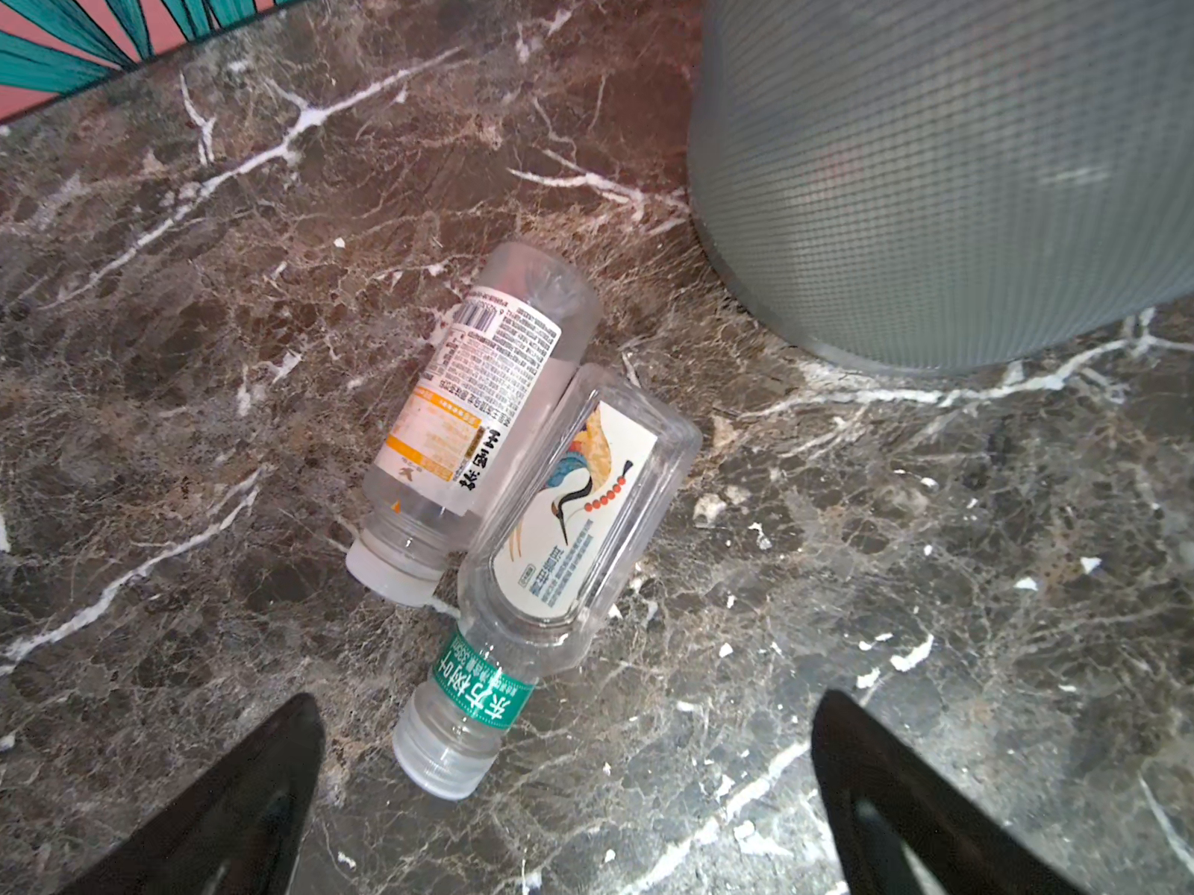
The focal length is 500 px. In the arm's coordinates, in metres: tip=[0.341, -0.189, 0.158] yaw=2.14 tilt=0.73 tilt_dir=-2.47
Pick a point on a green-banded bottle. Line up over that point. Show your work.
Green-banded bottle: pixel (559, 543)
Spot straight below the gripper: (582, 648)
Error right in the picture ≈ -0.007 m
Error up in the picture ≈ 0.036 m
Picture right, in the arm's axes = (cos(yaw), sin(yaw)) = (cos(2.14), sin(2.14)) = (-0.539, 0.842)
Picture up, in the arm's axes = (-sin(yaw), cos(yaw)) = (-0.842, -0.539)
Move = error right × picture right + error up × picture up = -0.007 × (-0.539, 0.842) + 0.036 × (-0.842, -0.539) = (-0.027, -0.025) m
Target = tip + move = (0.341, -0.189) + (-0.027, -0.025) = (0.314, -0.214) m
Distance to move = √((-0.027)² + (-0.025)²) = 0.037 m
Lined up before the move (within 0.02 m)? 0.037 ≥ 0.02, so no
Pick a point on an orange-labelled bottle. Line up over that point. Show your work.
Orange-labelled bottle: pixel (473, 403)
Spot straight below the gripper: (582, 648)
Error right in the picture ≈ -0.041 m
Error up in the picture ≈ 0.088 m
Picture right, in the arm's axes = (cos(yaw), sin(yaw)) = (cos(2.14), sin(2.14)) = (-0.539, 0.842)
Picture up, in the arm's axes = (-sin(yaw), cos(yaw)) = (-0.842, -0.539)
Move = error right × picture right + error up × picture up = -0.041 × (-0.539, 0.842) + 0.088 × (-0.842, -0.539) = (-0.052, -0.082) m
Target = tip + move = (0.341, -0.189) + (-0.052, -0.082) = (0.289, -0.271) m
Distance to move = √((-0.052)² + (-0.082)²) = 0.097 m
Lined up before the move (within 0.02 m)? 0.097 ≥ 0.02, so no
